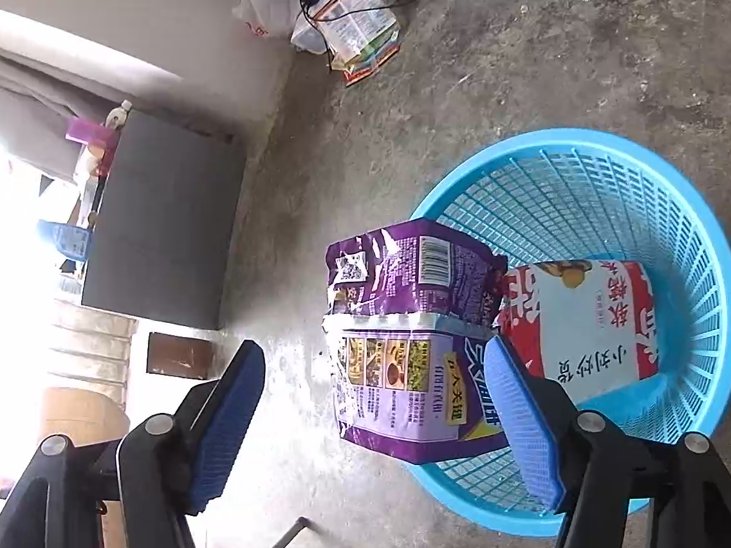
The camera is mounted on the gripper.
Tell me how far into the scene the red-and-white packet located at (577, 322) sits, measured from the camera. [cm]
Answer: 28.5 centimetres
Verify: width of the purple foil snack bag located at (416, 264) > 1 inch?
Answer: Yep
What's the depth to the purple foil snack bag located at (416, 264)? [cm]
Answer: 27.7 centimetres
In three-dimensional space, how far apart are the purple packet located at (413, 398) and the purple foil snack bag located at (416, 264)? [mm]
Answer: 93 millimetres
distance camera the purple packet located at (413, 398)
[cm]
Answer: 25.4 centimetres
